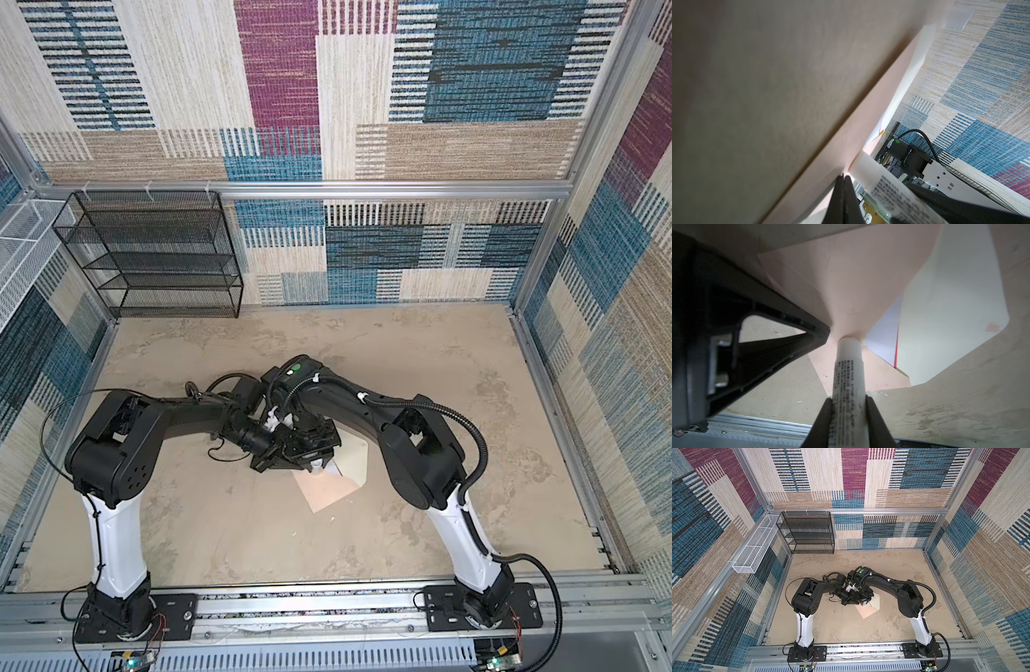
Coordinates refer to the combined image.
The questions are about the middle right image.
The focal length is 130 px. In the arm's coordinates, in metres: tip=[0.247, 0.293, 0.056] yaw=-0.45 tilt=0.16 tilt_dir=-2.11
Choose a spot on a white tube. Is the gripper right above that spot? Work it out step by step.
White tube: pixel (849, 363)
Where the gripper would land: (848, 358)
Error right in the picture ≈ 0.001 m
Error up in the picture ≈ 0.026 m, after correcting for the viewing angle (in raw pixels, the point is below the landing spot)
Picture right, in the arm's axes = (cos(yaw), sin(yaw)) = (cos(-0.45), sin(-0.45)) = (0.900, -0.435)
Picture up, in the arm's axes = (-sin(yaw), cos(yaw)) = (0.435, 0.900)
Move = error right × picture right + error up × picture up = 0.001 × (0.900, -0.435) + 0.026 × (0.435, 0.900) = (0.012, 0.023) m
Goal = tip + move = (0.247, 0.293) + (0.012, 0.023) = (0.259, 0.316) m
Length of the move = √(0.012² + 0.023²) = 0.026 m
Lined up (within 0.02 m)? 0.026 ≥ 0.02, so no
